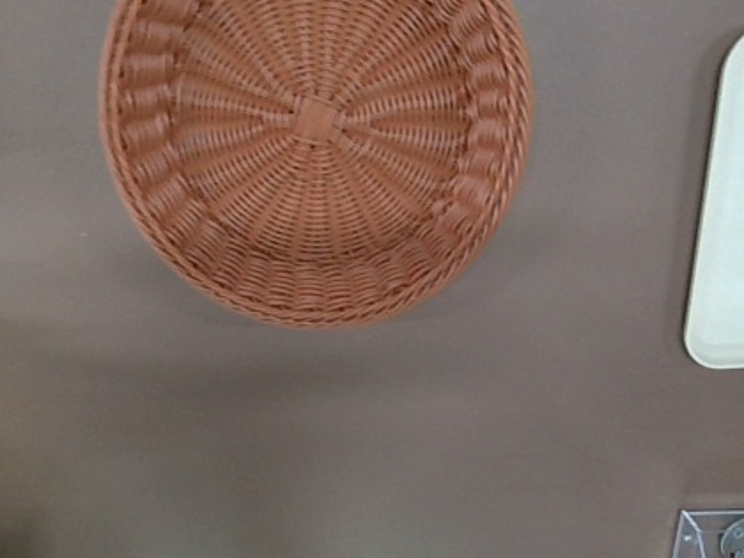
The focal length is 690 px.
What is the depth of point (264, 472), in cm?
63.8
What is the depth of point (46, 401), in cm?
61.2
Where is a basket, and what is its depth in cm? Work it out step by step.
Position in the image: (316, 96)
Opposite edges: (103, 131), (528, 131)
Apparent size = 528 - 103 = 425 px
Real size ~ 28.9 cm
Distance from the camera = focal length * real size / apparent size = 690 * 28.9 / 425 = 46.9 cm
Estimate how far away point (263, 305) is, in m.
0.520
